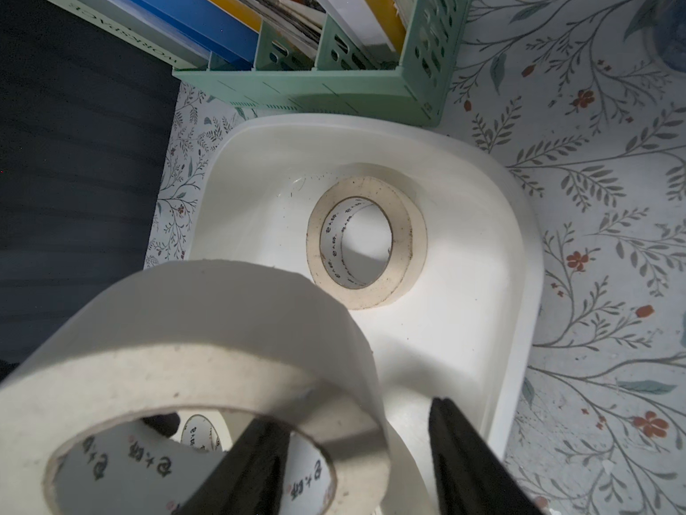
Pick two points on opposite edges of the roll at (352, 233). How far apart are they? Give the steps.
Real size ≈ 12.3 cm
Edge pixels: (315, 205), (415, 280)
Size in pixels = √((415 - 315)² + (280 - 205)²) = 125 px
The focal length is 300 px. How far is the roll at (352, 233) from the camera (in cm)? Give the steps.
Distance = focal length × real size / size in pixels = 300 × 12.3 / 125 = 29.5 cm
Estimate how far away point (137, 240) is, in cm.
57.3
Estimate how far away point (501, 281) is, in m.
0.24
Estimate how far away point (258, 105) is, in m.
0.39
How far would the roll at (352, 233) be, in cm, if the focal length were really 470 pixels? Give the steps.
Distance = focal length × real size / size in pixels = 470 × 12.3 / 125 = 46.2 cm
